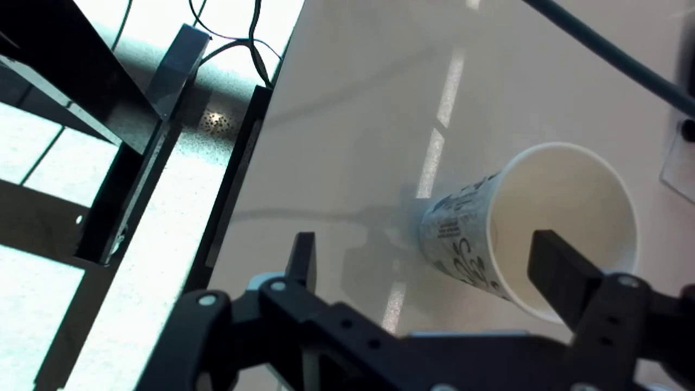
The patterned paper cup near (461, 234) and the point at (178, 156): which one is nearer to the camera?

patterned paper cup near (461, 234)

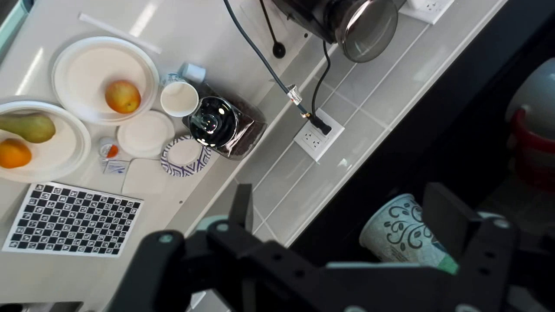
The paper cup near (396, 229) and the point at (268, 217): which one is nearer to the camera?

paper cup near (396, 229)

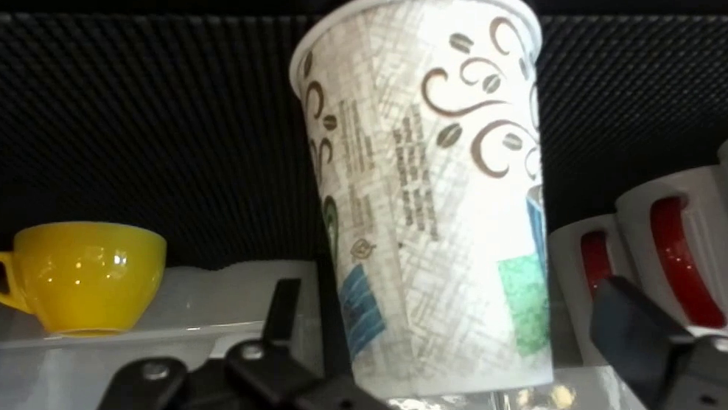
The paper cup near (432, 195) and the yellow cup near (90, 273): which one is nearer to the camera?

paper cup

